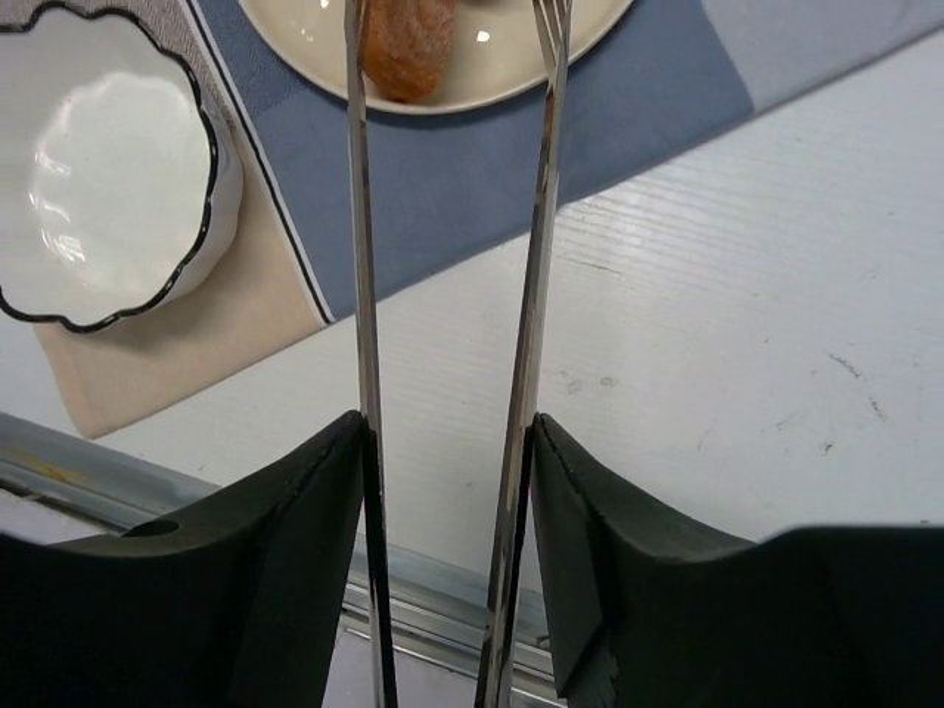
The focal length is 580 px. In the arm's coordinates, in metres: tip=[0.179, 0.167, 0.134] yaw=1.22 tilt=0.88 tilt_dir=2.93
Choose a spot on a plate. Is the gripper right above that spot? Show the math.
Plate: pixel (496, 62)
Spot straight below the gripper: (501, 392)
Error right in the picture ≈ -0.003 m
Error up in the picture ≈ 0.147 m
Picture right, in the arm's axes = (cos(yaw), sin(yaw)) = (cos(1.22), sin(1.22)) = (0.344, 0.939)
Picture up, in the arm's axes = (-sin(yaw), cos(yaw)) = (-0.939, 0.344)
Move = error right × picture right + error up × picture up = -0.003 × (0.344, 0.939) + 0.147 × (-0.939, 0.344) = (-0.139, 0.048) m
Goal = tip + move = (0.179, 0.167) + (-0.139, 0.048) = (0.040, 0.215) m
Distance to move = √((-0.139)² + 0.048²) = 0.147 m
Lined up (within 0.02 m)? 0.147 ≥ 0.02, so no
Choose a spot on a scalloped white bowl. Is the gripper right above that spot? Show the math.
Scalloped white bowl: pixel (123, 170)
Spot straight below the gripper: (501, 392)
Error right in the picture ≈ -0.189 m
Error up in the picture ≈ 0.108 m
Picture right, in the arm's axes = (cos(yaw), sin(yaw)) = (cos(1.22), sin(1.22)) = (0.344, 0.939)
Picture up, in the arm's axes = (-sin(yaw), cos(yaw)) = (-0.939, 0.344)
Move = error right × picture right + error up × picture up = -0.189 × (0.344, 0.939) + 0.108 × (-0.939, 0.344) = (-0.166, -0.140) m
Goal = tip + move = (0.179, 0.167) + (-0.166, -0.140) = (0.013, 0.027) m
Distance to move = √((-0.166)² + (-0.140)²) = 0.217 m
Lined up (within 0.02 m)? 0.217 ≥ 0.02, so no
